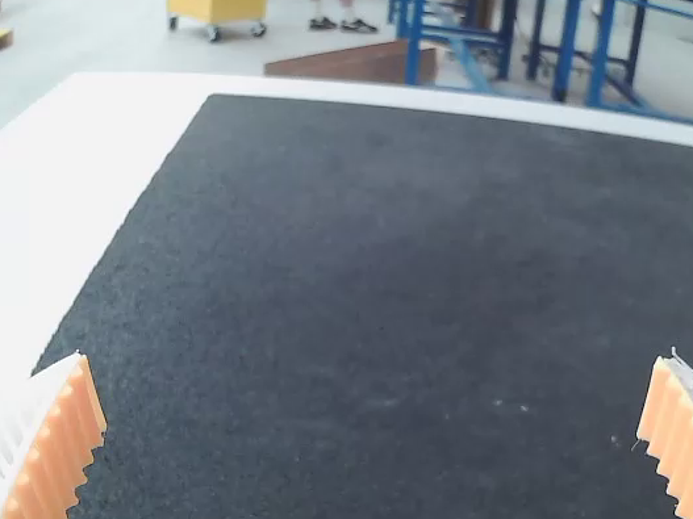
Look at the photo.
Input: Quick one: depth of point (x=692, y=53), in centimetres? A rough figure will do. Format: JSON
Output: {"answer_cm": 593}
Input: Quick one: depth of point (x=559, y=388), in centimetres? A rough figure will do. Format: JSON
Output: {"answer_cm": 44}
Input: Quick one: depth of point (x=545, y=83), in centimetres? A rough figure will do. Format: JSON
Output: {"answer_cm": 408}
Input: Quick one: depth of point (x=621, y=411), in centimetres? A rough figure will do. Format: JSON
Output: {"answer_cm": 42}
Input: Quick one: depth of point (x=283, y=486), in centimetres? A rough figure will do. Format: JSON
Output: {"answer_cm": 35}
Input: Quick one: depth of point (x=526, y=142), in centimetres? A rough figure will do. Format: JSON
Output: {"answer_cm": 87}
